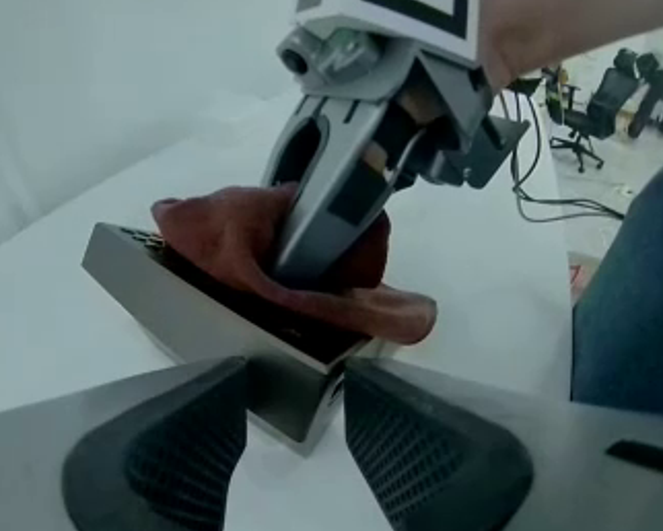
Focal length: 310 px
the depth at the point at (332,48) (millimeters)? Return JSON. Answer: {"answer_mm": 124}
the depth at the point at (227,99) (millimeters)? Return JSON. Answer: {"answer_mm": 453}
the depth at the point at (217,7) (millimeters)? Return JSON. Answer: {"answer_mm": 487}
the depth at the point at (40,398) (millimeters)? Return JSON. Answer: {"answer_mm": 182}
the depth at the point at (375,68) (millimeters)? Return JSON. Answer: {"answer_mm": 115}
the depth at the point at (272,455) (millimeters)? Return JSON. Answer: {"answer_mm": 184}
